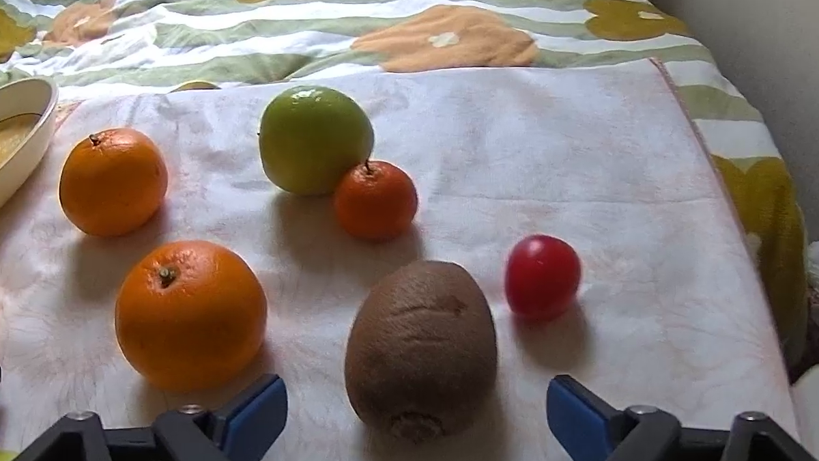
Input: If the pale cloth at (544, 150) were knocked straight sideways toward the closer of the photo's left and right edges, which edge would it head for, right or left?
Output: Right
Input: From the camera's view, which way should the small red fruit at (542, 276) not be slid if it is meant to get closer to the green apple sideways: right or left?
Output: Right
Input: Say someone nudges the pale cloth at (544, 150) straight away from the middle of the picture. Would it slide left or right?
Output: Right
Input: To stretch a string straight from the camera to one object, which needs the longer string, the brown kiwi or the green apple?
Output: The green apple
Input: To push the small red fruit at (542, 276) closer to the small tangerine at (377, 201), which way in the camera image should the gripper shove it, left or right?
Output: Left
